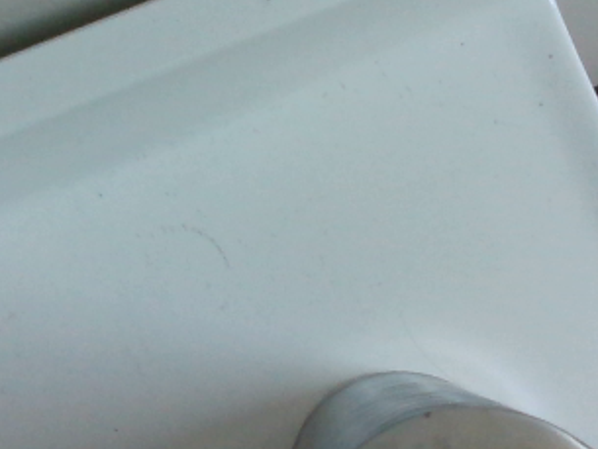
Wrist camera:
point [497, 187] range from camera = 34.3cm.
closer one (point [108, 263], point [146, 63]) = Point [146, 63].
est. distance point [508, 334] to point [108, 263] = 11.4cm.
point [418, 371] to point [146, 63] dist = 12.2cm.
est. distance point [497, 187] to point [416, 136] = 2.7cm.
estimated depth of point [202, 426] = 33.5cm.
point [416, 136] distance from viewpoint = 34.2cm.
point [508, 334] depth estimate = 34.1cm.
